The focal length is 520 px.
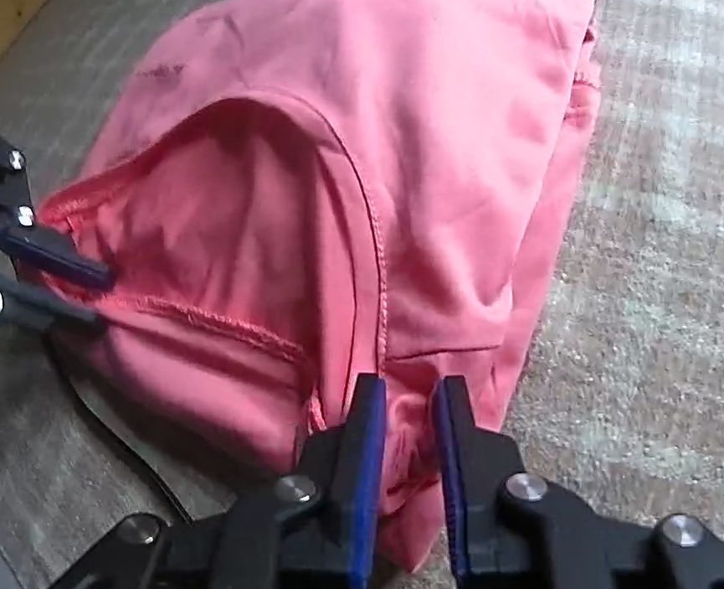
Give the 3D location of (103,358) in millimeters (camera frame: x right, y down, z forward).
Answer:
(-101, 26, 182)

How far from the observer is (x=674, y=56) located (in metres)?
0.162

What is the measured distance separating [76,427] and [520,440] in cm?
18.2

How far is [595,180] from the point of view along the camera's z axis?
0.156 m

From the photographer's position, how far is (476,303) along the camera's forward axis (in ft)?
0.437

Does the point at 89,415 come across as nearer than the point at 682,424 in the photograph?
No

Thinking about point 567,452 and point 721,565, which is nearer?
point 721,565

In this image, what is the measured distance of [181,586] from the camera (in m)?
0.067

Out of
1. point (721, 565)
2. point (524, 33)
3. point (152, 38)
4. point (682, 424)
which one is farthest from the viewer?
point (152, 38)

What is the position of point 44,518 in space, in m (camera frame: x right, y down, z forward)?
(-0.146, 0.103, 0.187)

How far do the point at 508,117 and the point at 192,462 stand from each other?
0.159 meters

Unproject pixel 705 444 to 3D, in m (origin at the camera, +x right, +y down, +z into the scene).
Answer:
(0.093, 0.044, 0.116)

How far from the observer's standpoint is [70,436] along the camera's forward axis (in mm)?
197

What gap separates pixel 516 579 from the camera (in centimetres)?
6.6

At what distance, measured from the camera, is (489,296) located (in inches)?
5.35

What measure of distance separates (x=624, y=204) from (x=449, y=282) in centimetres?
6.9

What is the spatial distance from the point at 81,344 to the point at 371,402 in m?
0.141

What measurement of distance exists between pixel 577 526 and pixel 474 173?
0.341 ft

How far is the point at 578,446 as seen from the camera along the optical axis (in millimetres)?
130

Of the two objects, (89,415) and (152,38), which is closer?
(89,415)

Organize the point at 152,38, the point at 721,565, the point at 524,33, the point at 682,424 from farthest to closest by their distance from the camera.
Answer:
the point at 152,38 → the point at 524,33 → the point at 682,424 → the point at 721,565

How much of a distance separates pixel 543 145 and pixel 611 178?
2.7 centimetres

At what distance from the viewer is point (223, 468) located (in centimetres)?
16.5
